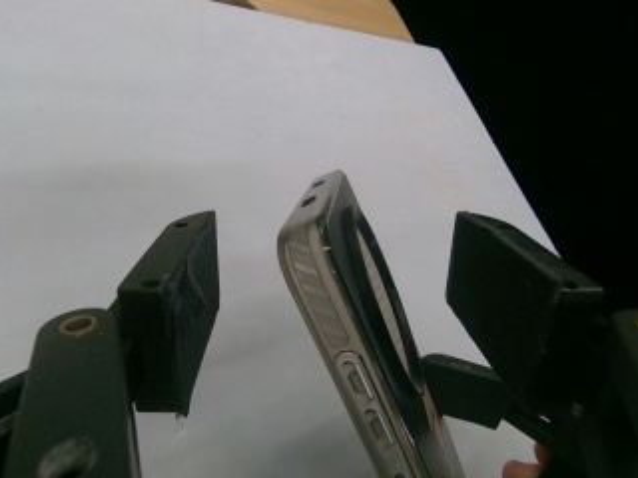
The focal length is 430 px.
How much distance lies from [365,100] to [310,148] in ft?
0.312

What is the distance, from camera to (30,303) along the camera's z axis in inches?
6.14

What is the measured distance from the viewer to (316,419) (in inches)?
8.14

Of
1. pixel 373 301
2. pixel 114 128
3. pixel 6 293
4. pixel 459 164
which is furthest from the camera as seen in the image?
pixel 459 164

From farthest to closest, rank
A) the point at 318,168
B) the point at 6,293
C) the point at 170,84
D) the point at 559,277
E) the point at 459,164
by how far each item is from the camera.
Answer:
the point at 459,164, the point at 318,168, the point at 170,84, the point at 6,293, the point at 559,277

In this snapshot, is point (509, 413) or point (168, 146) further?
point (168, 146)

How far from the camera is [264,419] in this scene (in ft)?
0.628

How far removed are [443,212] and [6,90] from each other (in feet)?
0.969

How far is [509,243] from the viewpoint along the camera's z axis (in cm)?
8.8

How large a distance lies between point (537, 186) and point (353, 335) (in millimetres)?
806

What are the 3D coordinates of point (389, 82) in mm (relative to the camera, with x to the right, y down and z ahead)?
(63, -140, 391)

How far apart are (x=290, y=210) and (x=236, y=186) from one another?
0.117ft

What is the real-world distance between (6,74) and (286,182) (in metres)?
0.150

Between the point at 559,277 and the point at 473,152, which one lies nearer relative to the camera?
the point at 559,277

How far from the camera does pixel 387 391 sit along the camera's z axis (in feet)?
0.315

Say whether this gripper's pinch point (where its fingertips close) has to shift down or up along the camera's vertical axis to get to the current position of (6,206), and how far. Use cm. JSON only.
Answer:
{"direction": "up", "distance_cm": 2.0}

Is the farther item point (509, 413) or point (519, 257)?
point (509, 413)

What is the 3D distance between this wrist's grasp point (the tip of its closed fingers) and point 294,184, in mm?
160

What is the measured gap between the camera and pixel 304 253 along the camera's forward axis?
0.091 m

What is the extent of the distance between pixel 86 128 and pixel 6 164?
4.1cm

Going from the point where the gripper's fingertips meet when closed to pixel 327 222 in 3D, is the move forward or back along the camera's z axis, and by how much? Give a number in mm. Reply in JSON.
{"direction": "back", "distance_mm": 18}

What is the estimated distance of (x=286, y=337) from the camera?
0.217 metres

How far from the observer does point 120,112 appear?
0.705 feet

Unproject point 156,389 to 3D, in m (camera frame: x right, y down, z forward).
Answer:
(-0.028, 0.026, 0.072)

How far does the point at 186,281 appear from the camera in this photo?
79mm

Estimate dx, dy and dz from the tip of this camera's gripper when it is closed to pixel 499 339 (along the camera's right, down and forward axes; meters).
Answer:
(0.034, 0.014, -0.022)

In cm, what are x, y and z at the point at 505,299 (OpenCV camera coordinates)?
(3.7, 1.2, 8.9)
